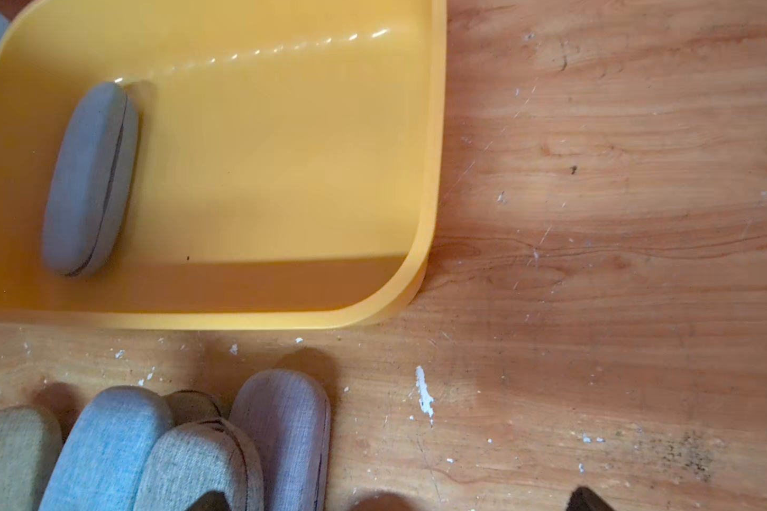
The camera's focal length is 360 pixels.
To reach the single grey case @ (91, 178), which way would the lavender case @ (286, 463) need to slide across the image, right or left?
Left.

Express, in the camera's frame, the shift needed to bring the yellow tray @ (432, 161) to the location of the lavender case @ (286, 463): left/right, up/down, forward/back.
77 mm to the left, 143 mm down, 30 mm forward.

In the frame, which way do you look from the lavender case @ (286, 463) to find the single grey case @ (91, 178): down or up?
Up.

